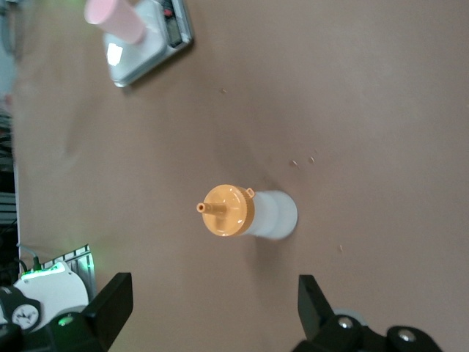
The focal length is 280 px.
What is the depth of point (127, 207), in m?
0.574
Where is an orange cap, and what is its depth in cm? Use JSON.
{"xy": [227, 208], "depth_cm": 28.9}
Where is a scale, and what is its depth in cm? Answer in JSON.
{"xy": [168, 34], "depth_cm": 56.0}
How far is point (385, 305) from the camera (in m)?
0.347
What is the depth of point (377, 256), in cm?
35.9
